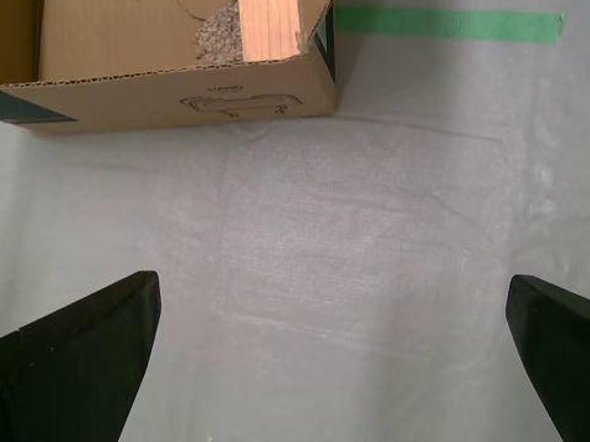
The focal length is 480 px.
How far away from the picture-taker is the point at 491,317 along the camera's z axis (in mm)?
284

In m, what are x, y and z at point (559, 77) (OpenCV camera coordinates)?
(0.159, -0.086, 0.286)

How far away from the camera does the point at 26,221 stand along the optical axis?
14.16 inches

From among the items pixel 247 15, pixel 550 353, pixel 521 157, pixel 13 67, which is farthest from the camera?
pixel 13 67

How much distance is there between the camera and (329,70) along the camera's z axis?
273mm

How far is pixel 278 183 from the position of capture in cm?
31.9

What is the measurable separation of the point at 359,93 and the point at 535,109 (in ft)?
0.351

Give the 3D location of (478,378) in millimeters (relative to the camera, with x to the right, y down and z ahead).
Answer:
(107, 91, 283)

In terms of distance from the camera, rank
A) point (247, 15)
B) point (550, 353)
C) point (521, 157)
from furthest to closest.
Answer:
point (521, 157)
point (247, 15)
point (550, 353)

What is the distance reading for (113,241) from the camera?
34.2 cm

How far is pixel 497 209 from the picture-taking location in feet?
0.945

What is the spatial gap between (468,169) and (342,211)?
8.2 centimetres

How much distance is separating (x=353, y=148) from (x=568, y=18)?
151mm

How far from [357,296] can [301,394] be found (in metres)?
0.071

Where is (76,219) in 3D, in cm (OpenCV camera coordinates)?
(-15.9, -0.1, 35.0)

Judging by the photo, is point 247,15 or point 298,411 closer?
point 247,15

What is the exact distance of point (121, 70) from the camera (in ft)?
1.131

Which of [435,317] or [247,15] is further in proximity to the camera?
[435,317]

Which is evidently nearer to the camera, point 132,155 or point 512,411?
point 512,411

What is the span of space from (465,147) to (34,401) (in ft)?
0.913

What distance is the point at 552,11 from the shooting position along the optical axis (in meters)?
0.289

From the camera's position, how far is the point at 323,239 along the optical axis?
310 mm

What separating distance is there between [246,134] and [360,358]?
163mm
